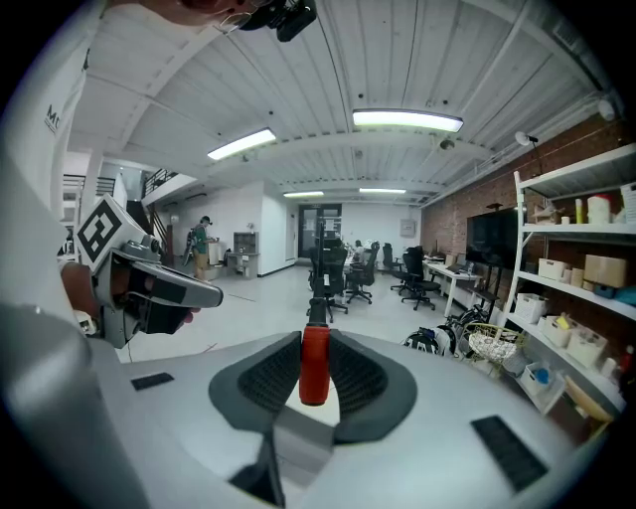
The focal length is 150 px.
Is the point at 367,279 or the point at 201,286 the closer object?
the point at 201,286

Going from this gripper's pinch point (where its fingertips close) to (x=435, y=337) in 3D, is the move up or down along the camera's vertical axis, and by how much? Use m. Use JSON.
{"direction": "down", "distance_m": 0.636}

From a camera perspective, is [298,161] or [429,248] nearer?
[298,161]

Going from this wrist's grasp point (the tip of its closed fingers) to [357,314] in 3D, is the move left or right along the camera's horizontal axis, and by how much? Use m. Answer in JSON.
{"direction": "right", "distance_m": 0.610}

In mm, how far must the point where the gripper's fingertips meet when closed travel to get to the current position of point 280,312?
2221

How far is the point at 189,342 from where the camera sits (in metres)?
1.165

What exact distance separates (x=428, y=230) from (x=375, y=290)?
2.746 meters

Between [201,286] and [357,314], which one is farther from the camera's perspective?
[357,314]

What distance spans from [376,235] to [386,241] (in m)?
0.398

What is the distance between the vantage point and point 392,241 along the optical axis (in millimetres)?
4804

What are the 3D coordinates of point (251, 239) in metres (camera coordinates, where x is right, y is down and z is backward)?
(-1.713, -0.447, -3.678)

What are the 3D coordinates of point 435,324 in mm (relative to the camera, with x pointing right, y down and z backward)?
(1708, 992, -1736)

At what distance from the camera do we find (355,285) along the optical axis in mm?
2813

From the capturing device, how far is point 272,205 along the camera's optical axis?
4.005 m

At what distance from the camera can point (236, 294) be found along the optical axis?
2551mm

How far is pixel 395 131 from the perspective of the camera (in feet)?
5.509

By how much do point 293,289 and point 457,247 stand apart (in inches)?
142.89

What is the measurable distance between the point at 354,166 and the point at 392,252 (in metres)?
3.139

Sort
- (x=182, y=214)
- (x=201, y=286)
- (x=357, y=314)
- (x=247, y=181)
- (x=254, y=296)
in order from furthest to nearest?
1. (x=182, y=214)
2. (x=247, y=181)
3. (x=254, y=296)
4. (x=357, y=314)
5. (x=201, y=286)

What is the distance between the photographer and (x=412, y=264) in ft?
8.691

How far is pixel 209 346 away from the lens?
1.200 metres

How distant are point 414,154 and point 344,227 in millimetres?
3151

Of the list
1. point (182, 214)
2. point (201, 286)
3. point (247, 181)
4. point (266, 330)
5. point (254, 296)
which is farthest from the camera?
point (182, 214)

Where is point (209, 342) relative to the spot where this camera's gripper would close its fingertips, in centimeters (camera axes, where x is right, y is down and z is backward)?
(-115.1, 86.4, -115.0)

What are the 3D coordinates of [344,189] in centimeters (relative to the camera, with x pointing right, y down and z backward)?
(78.1, -199.8, -421.0)

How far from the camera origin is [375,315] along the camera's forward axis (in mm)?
2141

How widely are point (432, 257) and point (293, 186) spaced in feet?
13.523
